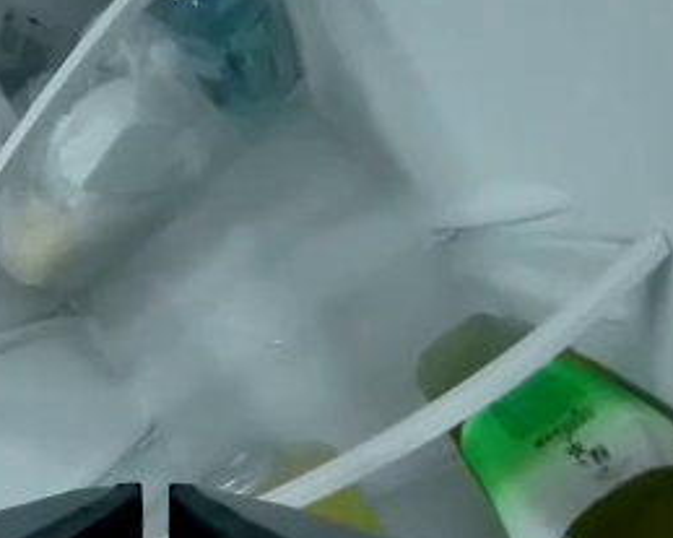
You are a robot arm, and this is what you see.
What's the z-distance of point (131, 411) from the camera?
Its depth is about 0.417 metres.
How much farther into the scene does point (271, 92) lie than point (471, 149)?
Point (271, 92) is farther by 0.135 metres.
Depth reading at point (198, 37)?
That's 0.215 metres.
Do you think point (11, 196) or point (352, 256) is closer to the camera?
Point (11, 196) is nearer.
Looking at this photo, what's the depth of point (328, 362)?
It's 0.433 metres away.
